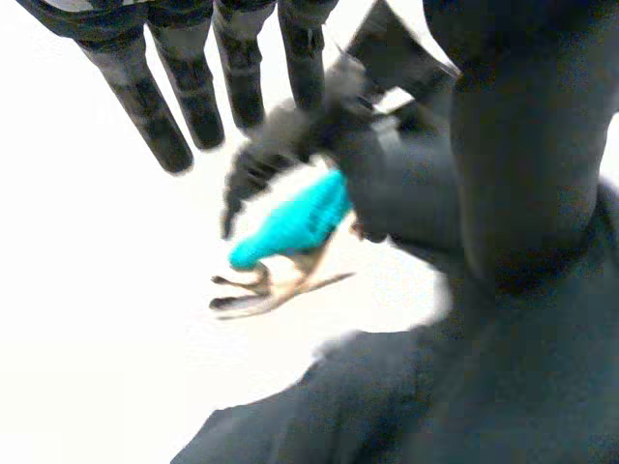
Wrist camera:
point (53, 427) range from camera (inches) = 20.7
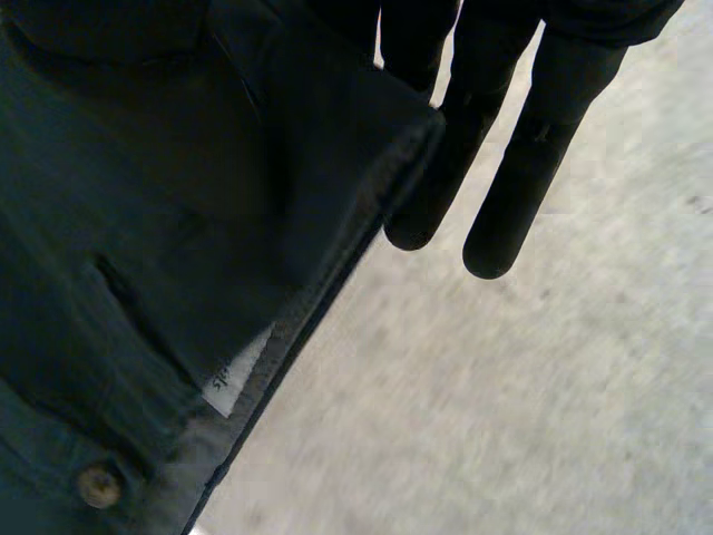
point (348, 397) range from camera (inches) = 26.1
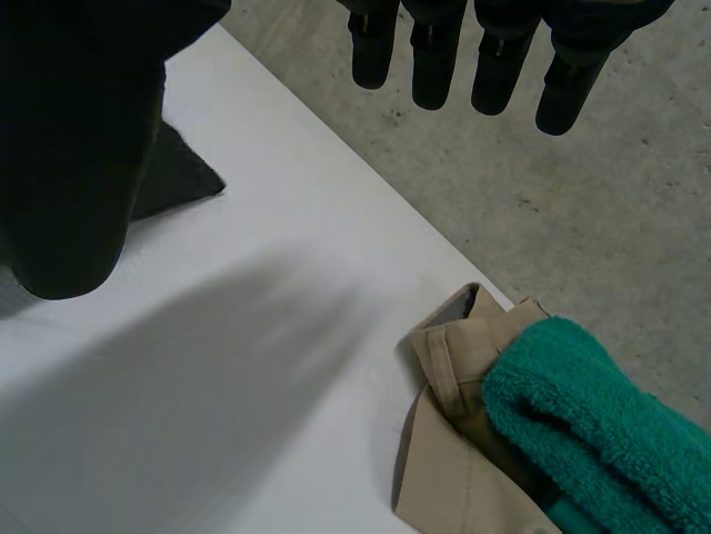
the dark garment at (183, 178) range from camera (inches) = 11.7
